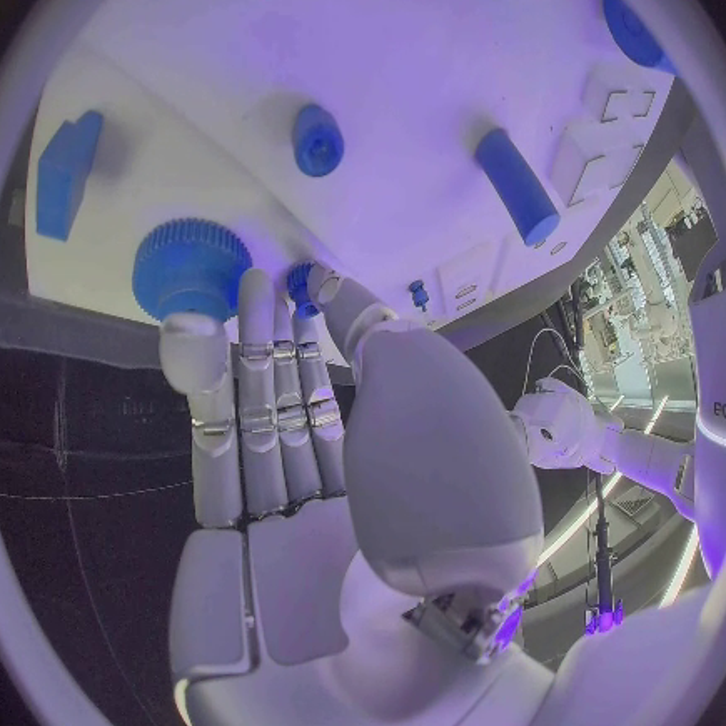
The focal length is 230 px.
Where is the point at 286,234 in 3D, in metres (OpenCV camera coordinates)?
(-0.038, -0.050, 0.100)

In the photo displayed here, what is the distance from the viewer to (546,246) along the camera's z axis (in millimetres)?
171

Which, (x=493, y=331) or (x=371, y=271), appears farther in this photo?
(x=493, y=331)

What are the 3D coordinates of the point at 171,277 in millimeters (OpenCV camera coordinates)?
(-80, -28, 71)

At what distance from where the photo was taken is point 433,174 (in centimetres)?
7.8

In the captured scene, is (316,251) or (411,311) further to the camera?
(411,311)

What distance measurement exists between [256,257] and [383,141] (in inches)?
3.04

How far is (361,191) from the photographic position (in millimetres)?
79

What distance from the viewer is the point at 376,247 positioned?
0.382 feet

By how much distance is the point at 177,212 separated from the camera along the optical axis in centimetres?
6.4

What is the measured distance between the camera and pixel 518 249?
0.169 metres

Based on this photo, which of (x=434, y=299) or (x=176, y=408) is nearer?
(x=434, y=299)

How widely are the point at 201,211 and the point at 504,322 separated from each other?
604 millimetres

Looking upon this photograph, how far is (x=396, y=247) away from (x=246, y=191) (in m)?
0.084

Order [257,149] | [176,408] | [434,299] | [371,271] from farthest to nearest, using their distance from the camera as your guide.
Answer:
1. [176,408]
2. [434,299]
3. [371,271]
4. [257,149]

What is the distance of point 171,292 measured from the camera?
0.071 m

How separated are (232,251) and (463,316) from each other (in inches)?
12.55

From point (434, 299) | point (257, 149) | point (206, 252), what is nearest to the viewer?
point (257, 149)

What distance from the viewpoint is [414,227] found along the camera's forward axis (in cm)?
11.0

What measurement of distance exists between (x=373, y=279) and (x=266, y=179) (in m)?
0.106

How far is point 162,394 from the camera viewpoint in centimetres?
49.1

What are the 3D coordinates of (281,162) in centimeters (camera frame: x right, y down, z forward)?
(-2.6, -5.1, 5.8)
